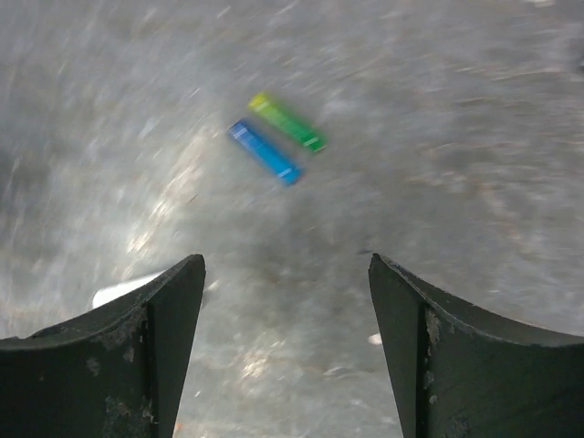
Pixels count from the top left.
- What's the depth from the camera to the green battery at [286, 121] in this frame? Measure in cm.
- 18.4 centimeters
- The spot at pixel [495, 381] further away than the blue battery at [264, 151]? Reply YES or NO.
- NO
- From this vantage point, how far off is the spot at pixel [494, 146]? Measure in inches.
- 7.6 inches
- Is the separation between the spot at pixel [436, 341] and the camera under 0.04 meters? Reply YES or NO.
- NO
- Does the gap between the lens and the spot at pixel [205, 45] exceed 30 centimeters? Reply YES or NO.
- NO
